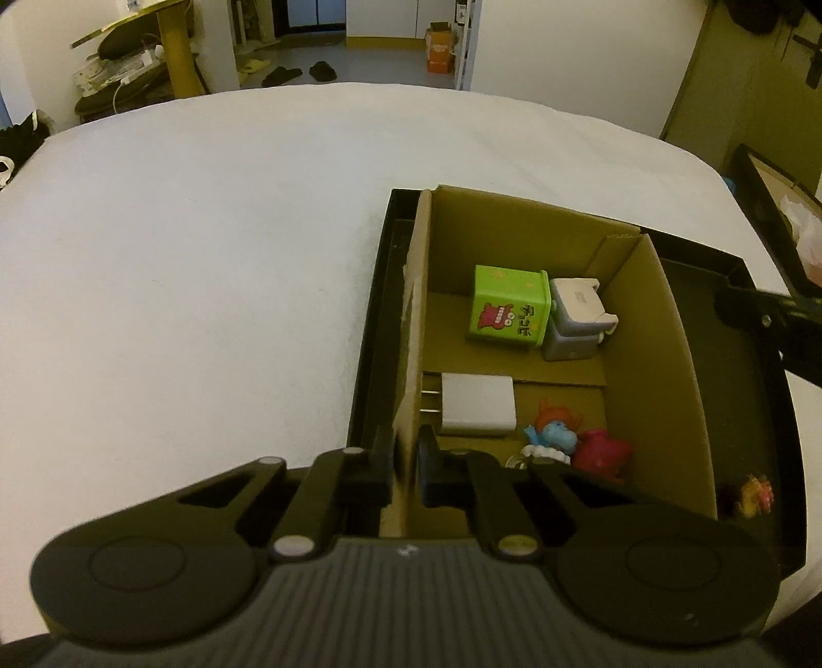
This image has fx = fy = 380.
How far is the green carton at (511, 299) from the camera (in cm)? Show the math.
Actual size ≈ 4.5 cm
Edges: (507, 341), (514, 270)
Size in pixels = sqrt((514 - 507)^2 + (341 - 270)^2) = 71 px
Distance from the camera = focal length * actual size / size in pixels = 380 * 4.5 / 71 = 24.1 cm
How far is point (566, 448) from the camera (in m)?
0.20
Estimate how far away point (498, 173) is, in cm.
40.2
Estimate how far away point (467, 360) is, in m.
0.25
